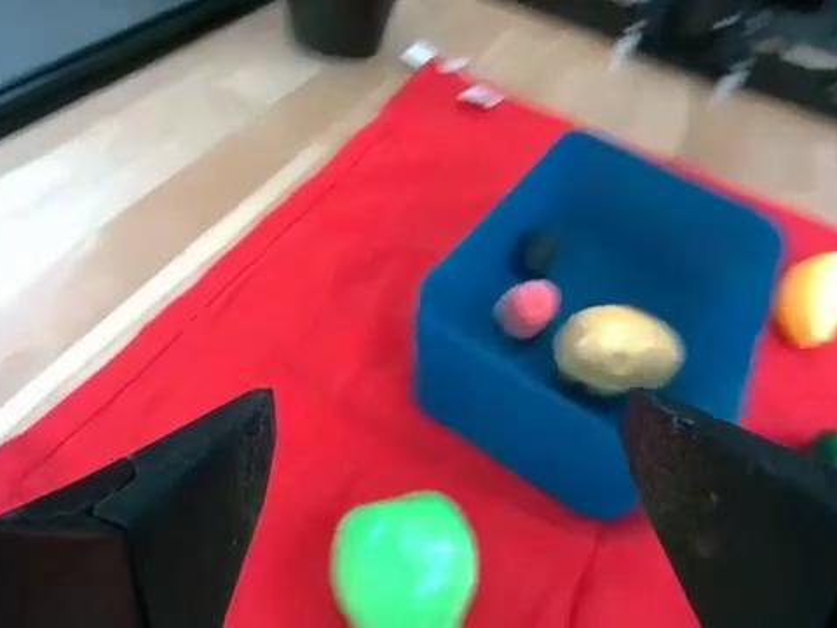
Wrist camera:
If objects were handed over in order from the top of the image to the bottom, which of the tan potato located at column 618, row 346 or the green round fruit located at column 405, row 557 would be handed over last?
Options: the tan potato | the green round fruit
the green round fruit
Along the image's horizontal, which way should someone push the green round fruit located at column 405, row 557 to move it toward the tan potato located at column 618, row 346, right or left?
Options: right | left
right
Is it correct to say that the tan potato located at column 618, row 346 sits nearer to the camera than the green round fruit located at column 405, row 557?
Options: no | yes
no
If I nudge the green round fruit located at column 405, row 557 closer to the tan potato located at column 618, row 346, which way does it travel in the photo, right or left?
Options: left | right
right
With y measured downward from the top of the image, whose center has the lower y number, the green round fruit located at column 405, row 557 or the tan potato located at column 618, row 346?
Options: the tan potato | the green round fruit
the tan potato
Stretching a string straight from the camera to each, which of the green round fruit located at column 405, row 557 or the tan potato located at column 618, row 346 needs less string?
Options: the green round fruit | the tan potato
the green round fruit
